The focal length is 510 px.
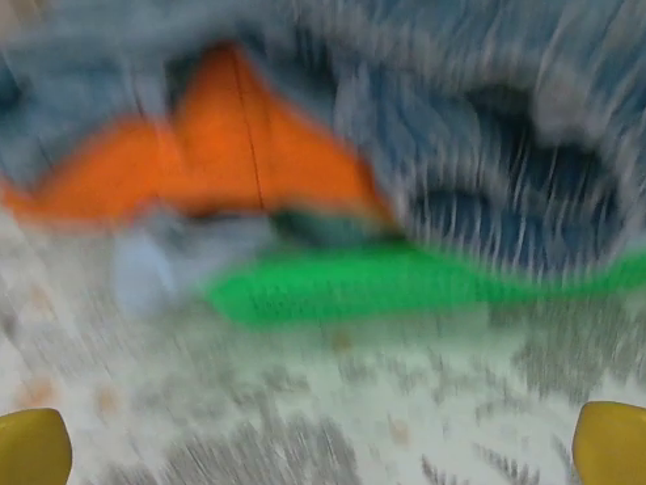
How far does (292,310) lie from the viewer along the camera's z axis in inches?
11.92

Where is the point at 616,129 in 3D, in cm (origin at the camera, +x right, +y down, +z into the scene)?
(11.2, -4.3, 19.6)

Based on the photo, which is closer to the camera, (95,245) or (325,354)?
(325,354)

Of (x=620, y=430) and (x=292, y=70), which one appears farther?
(x=292, y=70)

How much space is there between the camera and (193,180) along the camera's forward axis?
0.23 metres

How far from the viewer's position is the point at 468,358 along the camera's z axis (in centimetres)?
31.3

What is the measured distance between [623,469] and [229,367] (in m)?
0.26

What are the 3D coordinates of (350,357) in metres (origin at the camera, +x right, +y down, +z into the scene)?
(0.017, 0.071, 0.317)

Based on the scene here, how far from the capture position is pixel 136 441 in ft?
0.94

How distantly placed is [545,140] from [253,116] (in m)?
0.13

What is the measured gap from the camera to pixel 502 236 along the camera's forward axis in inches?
8.71

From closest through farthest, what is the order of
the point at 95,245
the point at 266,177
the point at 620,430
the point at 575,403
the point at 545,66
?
1. the point at 620,430
2. the point at 545,66
3. the point at 266,177
4. the point at 575,403
5. the point at 95,245

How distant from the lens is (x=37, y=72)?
228mm

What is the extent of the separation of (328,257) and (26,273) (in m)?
0.26

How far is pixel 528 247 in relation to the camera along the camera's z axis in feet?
0.73

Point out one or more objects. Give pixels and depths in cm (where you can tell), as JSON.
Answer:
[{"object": "orange garment", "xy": [206, 147], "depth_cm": 23.2}, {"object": "basket", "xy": [417, 285]}, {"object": "trousers", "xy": [484, 83], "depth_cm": 20.3}]

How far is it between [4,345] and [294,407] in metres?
0.20

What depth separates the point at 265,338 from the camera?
0.33 m
